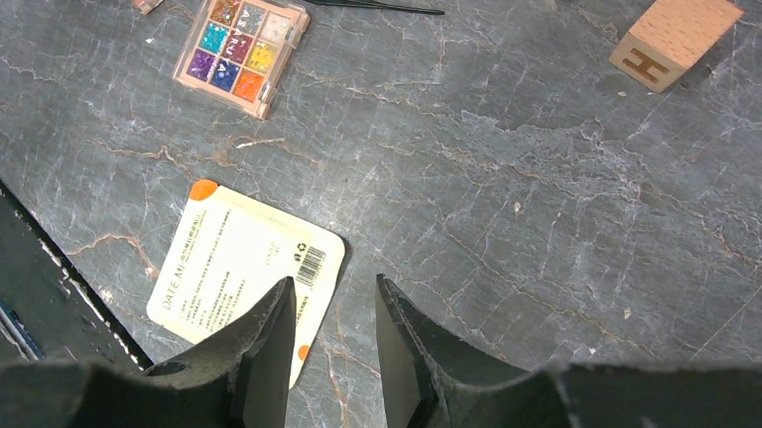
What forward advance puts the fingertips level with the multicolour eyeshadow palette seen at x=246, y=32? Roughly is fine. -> The multicolour eyeshadow palette seen at x=246, y=32: 0.19 m.
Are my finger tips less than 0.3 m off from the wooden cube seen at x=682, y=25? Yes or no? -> Yes.
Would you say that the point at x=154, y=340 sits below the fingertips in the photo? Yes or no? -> Yes.
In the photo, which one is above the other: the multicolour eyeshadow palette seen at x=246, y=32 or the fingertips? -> The multicolour eyeshadow palette seen at x=246, y=32 appears above the fingertips in the photo.
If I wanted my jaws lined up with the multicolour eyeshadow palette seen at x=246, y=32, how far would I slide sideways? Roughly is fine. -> It's 0.06 m to the left.
